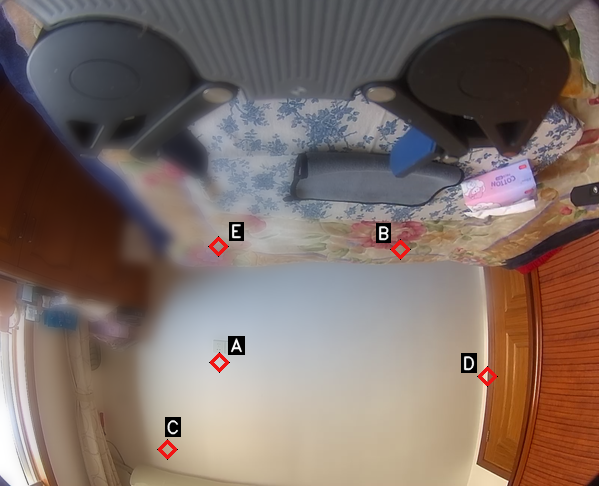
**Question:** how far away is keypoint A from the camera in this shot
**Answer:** 164.8 centimeters

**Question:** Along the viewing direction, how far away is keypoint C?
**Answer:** 140.2 centimeters

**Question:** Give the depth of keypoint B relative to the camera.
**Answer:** 99.2 centimeters

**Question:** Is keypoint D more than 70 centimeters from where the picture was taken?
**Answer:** Yes

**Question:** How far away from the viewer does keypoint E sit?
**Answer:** 97.8 centimeters

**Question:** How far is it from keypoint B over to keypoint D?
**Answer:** 160.4 centimeters

